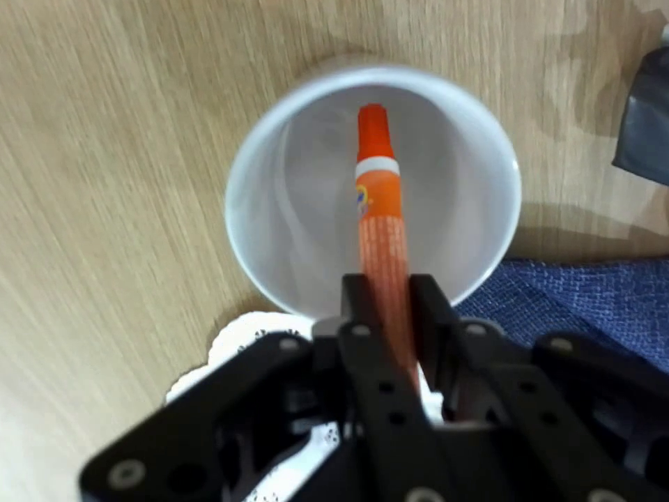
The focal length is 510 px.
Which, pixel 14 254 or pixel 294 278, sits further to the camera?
pixel 14 254

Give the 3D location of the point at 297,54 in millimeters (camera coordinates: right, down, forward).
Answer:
(-16, -87, 226)

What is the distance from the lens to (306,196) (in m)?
0.237

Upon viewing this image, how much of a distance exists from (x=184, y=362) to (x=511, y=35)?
24.9 cm

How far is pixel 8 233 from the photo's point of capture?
0.861 ft

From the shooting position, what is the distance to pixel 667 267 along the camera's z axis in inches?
10.57

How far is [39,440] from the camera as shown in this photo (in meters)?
0.342

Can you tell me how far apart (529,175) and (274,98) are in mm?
130

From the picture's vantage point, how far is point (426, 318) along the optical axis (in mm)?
146

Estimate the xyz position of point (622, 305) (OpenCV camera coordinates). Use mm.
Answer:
(139, 27, 261)

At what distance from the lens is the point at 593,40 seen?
0.231 m

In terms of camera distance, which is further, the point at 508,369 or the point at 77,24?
the point at 77,24

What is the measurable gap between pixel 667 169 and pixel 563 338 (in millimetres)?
126

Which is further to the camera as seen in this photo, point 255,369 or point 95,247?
point 95,247

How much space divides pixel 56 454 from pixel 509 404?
1.191 feet

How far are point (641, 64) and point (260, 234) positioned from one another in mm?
164

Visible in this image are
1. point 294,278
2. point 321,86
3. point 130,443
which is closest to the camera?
point 130,443

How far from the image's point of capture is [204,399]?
99 mm

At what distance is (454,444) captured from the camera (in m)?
0.093

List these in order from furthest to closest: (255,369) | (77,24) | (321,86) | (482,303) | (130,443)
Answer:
1. (482,303)
2. (77,24)
3. (321,86)
4. (255,369)
5. (130,443)

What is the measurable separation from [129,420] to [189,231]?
0.154 meters

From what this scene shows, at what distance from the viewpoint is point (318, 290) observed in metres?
0.192

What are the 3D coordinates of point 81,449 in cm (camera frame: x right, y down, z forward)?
(-17.8, 14.0, 34.7)
